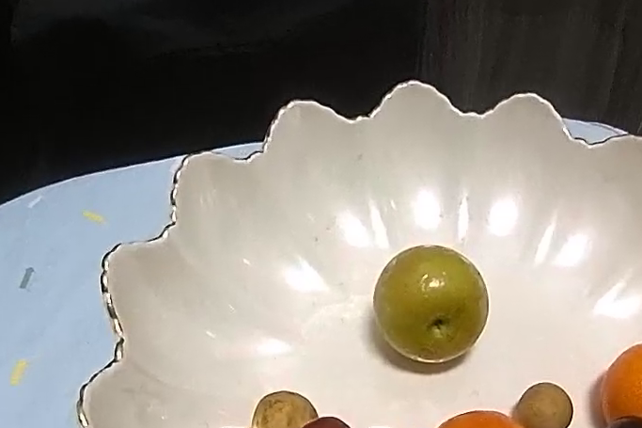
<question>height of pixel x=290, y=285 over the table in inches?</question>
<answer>0.8 inches</answer>
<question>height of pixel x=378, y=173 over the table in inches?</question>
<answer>1.7 inches</answer>
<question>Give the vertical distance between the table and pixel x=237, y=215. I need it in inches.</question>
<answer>1.9 inches</answer>
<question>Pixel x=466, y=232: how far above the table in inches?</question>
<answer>0.9 inches</answer>
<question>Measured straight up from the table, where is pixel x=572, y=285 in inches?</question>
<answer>0.8 inches</answer>
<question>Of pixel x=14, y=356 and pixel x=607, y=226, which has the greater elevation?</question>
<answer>Pixel x=607, y=226</answer>
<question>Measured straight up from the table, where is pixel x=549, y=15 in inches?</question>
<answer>1.0 inches</answer>
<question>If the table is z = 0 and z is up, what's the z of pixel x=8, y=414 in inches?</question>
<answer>0.0 inches</answer>
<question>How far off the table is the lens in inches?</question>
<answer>8.6 inches</answer>
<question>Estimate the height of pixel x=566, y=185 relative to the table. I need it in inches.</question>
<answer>2.0 inches</answer>
